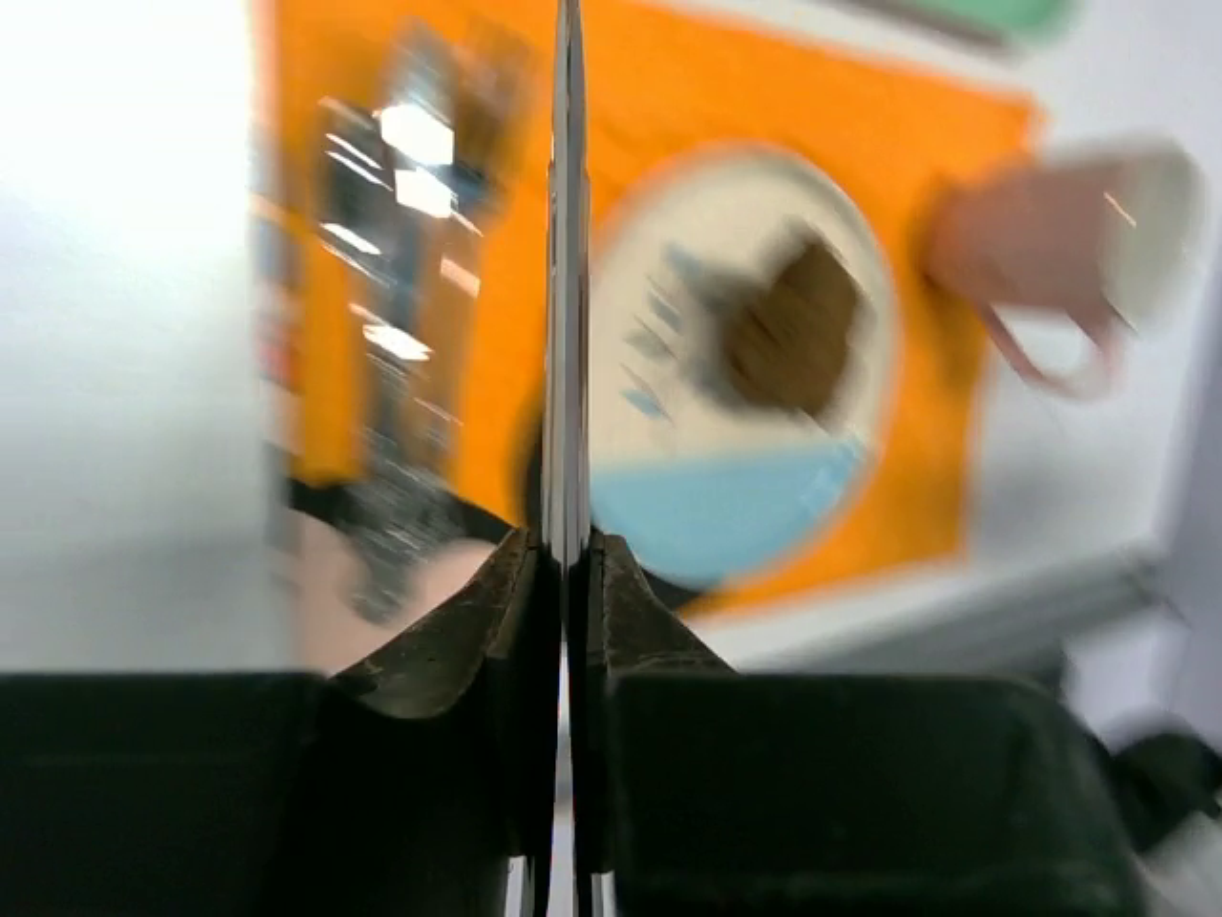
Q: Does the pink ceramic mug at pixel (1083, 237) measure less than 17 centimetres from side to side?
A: yes
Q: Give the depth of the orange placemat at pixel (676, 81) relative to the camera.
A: 31.1 centimetres
